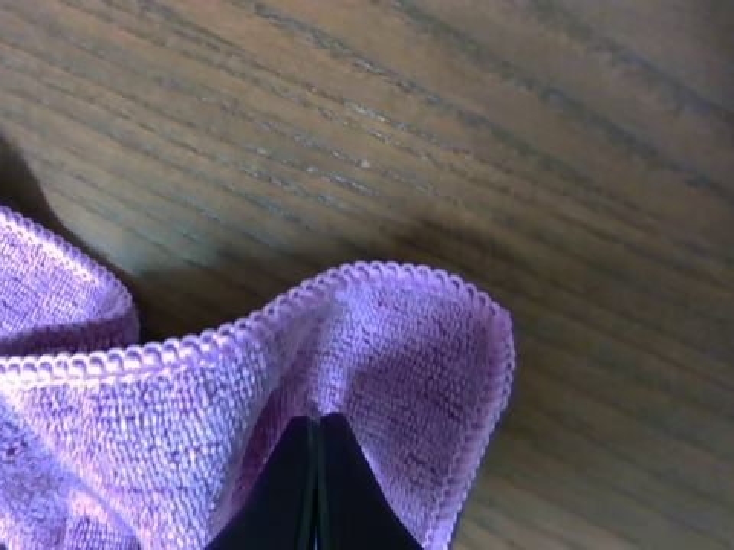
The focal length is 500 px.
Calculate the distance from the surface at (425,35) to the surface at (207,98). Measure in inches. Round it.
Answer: 2 in.
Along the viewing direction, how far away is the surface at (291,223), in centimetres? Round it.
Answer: 12 cm.
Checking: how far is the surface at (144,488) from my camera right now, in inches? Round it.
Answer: 3 in.
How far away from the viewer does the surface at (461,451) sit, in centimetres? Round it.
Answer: 10 cm.
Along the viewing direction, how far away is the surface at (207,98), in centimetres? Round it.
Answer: 12 cm.
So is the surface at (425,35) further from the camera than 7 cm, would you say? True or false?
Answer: True.
